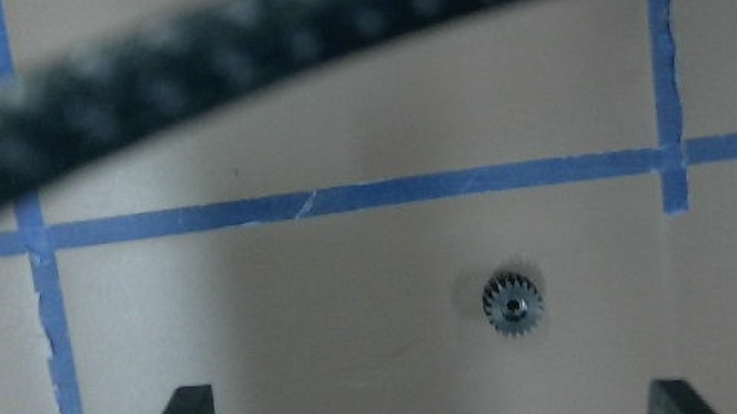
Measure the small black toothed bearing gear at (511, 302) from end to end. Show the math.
Physical span ≈ 2.5 cm
Endpoints: (490, 281), (534, 325)
Apparent span = sqrt((534 - 490)^2 + (325 - 281)^2) = 62 px
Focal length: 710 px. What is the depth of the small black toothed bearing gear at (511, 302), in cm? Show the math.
Distance from the camera = focal length * physical span / apparent span = 710 * 2.5 / 62 = 28.6 cm
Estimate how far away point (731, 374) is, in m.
0.281
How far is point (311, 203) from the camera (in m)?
0.270
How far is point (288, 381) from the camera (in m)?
0.279
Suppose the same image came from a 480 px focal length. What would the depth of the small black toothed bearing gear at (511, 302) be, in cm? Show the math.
Distance from the camera = focal length * physical span / apparent span = 480 * 2.5 / 62 = 19.4 cm
